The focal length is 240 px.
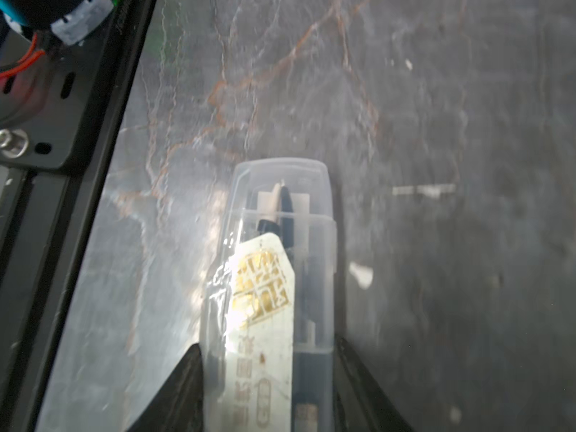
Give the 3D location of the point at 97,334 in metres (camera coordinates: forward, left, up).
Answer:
(0.107, 0.091, -0.053)

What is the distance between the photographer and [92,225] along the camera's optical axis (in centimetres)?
11.9

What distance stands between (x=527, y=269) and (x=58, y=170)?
0.715 ft

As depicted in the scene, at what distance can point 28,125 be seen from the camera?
0.118 m

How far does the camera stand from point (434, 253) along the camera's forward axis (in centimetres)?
10.7

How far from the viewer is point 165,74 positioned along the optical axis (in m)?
0.132

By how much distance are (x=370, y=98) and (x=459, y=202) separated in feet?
0.195

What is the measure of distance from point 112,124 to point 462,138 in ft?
0.582

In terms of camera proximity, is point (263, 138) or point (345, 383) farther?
point (263, 138)

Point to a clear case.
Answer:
(317, 239)

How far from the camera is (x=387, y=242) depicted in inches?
4.30

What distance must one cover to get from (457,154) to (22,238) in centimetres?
22.1

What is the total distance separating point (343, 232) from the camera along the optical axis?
0.111 metres

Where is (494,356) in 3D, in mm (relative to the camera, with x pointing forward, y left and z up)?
(100, -78, -50)

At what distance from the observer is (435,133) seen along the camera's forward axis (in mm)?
117

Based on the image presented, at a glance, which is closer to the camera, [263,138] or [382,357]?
[382,357]

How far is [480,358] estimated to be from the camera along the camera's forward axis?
10.0 centimetres
